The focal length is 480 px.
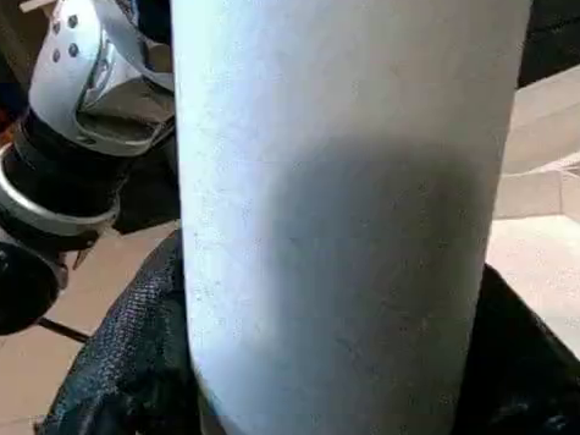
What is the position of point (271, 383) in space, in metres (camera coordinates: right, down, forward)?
(-0.003, 0.022, 0.064)

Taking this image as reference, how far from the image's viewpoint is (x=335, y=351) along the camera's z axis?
0.201 feet

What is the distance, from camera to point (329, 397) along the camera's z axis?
6.4cm

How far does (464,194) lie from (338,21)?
0.025m

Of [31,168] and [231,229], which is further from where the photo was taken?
[31,168]

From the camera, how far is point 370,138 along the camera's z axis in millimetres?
52

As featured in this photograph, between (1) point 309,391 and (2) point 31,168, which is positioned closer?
(1) point 309,391

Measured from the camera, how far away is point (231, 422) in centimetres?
7.0

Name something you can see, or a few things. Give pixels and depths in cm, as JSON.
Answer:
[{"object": "leg", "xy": [359, 152], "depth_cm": 5.2}]

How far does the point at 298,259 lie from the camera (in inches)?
2.24

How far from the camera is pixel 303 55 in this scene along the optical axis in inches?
1.94

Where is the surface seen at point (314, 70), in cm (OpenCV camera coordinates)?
(0.2, -1.5, 4.9)

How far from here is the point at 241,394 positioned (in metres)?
0.067

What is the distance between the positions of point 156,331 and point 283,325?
0.021 m

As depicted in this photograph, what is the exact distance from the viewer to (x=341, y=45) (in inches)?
1.90

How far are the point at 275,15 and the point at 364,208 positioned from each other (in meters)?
0.023
